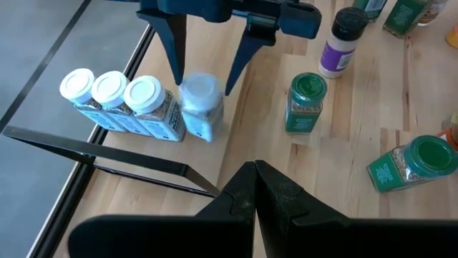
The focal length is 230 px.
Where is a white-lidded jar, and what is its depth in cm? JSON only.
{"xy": [76, 82], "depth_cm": 28.1}
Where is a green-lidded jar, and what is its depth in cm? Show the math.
Position in the image: (422, 161)
Opposite edges: (406, 145), (419, 183)
Size in pixels = sqrt((419 - 406)^2 + (183 - 145)^2) = 40 px
Real size ≈ 4.5 cm
Depth = focal length * real size / size in pixels = 230 * 4.5 / 40 = 25.9 cm
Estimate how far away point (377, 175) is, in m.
0.313
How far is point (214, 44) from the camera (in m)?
0.422
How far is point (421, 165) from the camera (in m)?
0.237
